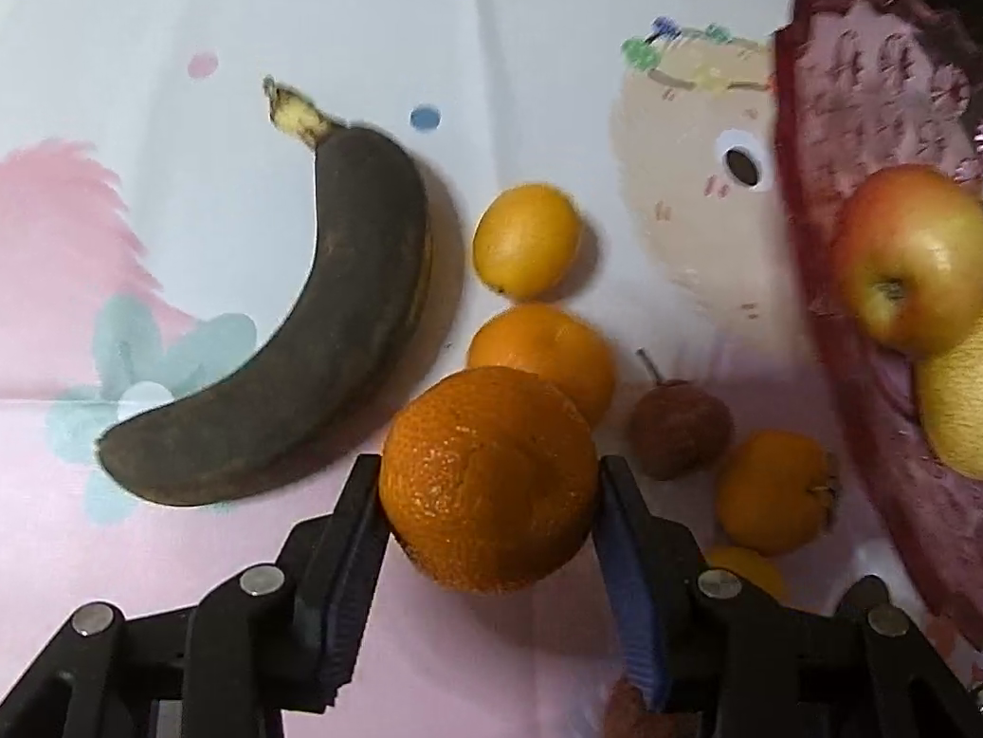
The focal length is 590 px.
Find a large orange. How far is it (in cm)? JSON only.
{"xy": [487, 463], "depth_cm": 10.2}
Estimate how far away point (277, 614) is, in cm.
7.4
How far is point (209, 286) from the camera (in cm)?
17.0
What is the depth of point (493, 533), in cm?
10.0
